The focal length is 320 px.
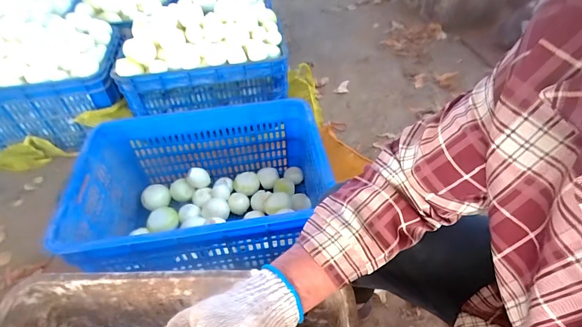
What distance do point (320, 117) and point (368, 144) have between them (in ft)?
0.73

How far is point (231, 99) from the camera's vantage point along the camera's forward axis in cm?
114.1

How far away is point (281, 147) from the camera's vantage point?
3.162 ft

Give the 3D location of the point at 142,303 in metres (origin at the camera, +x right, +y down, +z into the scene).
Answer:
(-0.257, 0.242, 0.559)

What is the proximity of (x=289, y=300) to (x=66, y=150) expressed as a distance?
1.25 m

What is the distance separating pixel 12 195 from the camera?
1.11 m

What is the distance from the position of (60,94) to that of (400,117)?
1.21 m

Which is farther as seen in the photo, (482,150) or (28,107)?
(28,107)

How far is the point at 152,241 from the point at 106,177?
1.119 feet

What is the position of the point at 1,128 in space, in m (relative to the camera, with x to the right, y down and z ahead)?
(-0.973, -0.118, 1.084)

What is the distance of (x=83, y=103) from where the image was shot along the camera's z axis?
1.06 meters

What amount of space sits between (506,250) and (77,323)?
0.72 meters

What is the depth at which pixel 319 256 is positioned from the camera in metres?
0.30

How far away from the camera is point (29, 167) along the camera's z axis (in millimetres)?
1130

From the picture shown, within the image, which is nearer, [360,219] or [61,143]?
[360,219]

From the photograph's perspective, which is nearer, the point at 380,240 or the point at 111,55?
the point at 380,240

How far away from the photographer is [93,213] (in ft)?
2.38

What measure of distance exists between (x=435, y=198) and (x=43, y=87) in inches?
49.09

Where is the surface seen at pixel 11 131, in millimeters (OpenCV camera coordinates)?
(-954, -109, 1101)

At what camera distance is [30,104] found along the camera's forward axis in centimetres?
103.2

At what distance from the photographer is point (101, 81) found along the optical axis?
1056 millimetres

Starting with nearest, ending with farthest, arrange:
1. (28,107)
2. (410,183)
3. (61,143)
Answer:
(410,183), (28,107), (61,143)

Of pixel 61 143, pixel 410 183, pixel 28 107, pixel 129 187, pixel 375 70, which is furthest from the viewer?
pixel 375 70
